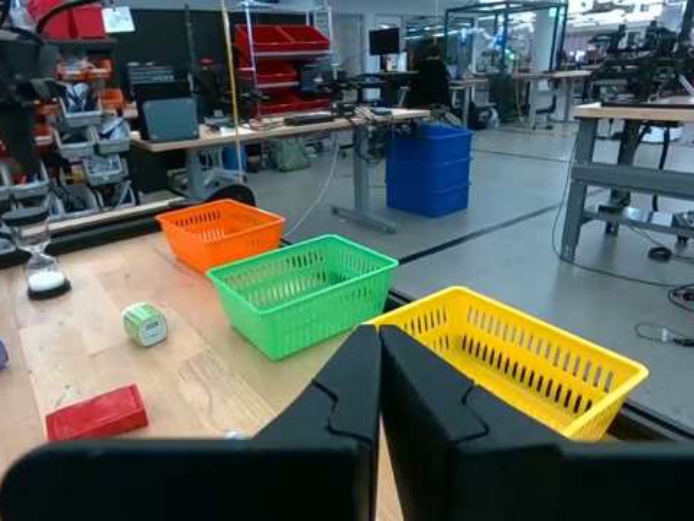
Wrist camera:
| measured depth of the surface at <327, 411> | 6.5 centimetres |
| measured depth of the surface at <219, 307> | 48.4 centimetres |
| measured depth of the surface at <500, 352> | 35.6 centimetres |
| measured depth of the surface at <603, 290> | 213.4 centimetres |
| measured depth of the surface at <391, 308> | 44.6 centimetres |
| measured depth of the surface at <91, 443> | 3.5 centimetres |
